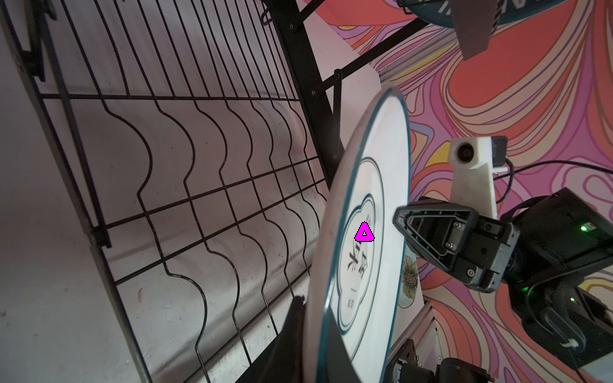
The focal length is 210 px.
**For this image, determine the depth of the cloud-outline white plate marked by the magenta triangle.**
6.0 inches

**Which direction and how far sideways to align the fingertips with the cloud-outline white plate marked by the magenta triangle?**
right: 1.6 inches

